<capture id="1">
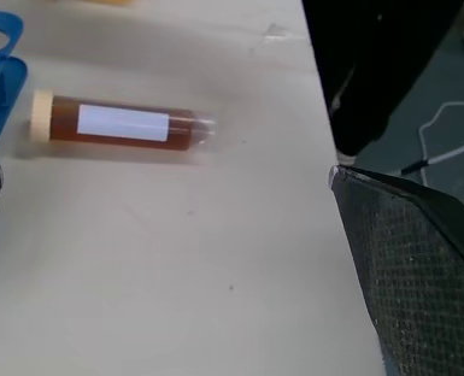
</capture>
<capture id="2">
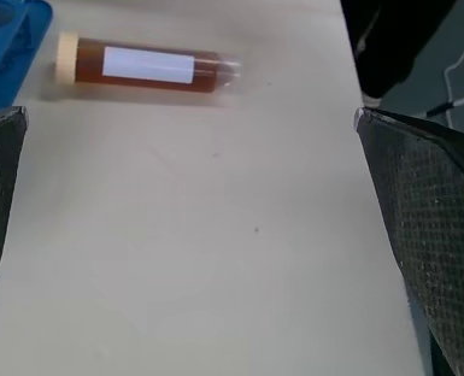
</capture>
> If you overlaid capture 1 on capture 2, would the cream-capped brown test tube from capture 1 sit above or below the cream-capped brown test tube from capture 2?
below
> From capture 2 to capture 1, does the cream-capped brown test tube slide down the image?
yes
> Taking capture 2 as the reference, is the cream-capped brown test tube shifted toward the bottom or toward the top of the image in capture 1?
toward the bottom
